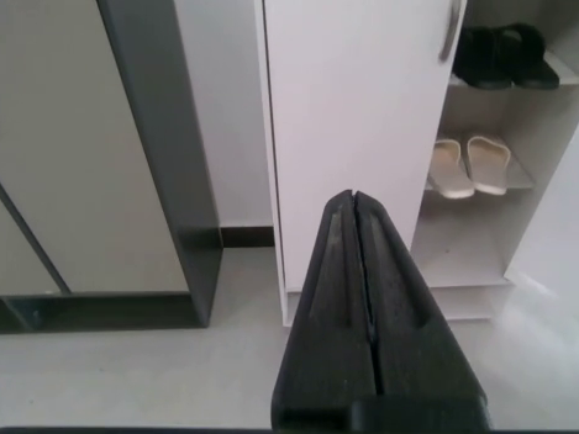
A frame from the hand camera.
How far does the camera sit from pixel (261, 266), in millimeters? 1024
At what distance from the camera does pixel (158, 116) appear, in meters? 0.648
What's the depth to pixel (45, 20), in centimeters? 49.7
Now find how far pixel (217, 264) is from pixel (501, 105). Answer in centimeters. 75.6
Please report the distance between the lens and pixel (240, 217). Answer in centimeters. 103.7
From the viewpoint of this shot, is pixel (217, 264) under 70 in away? Yes
